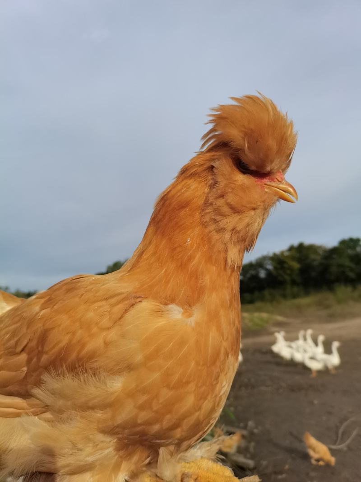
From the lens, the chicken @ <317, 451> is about 3.2 m away.
